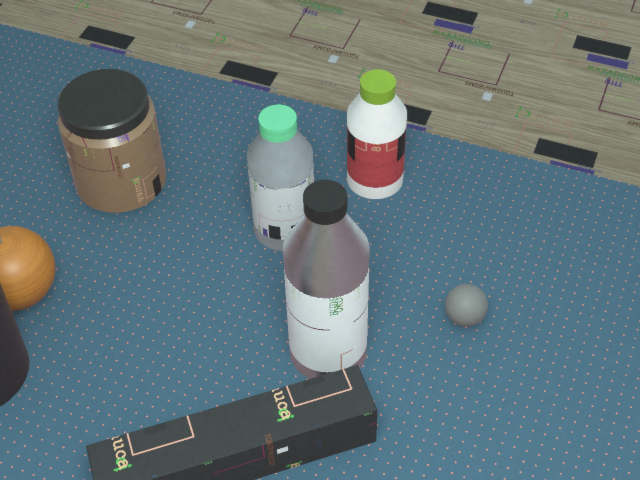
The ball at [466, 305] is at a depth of 0.860 meters.
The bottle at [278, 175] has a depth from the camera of 0.870 meters.
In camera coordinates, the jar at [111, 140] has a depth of 0.904 meters.
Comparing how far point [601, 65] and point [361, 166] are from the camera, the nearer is point [361, 166].
